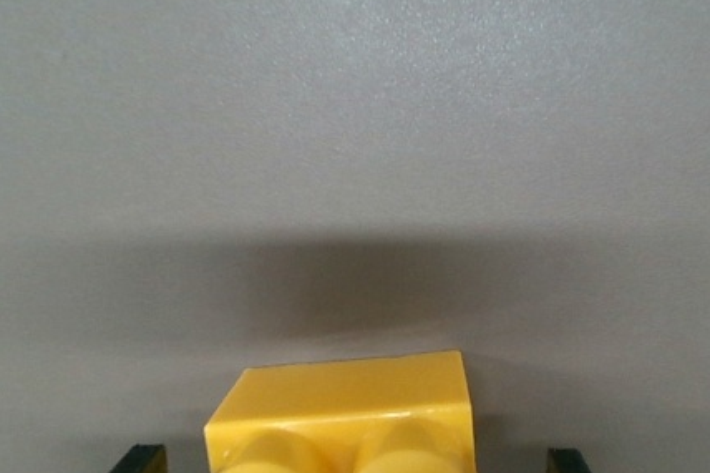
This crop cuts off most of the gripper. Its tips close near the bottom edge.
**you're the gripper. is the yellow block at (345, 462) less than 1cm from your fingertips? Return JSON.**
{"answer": false}

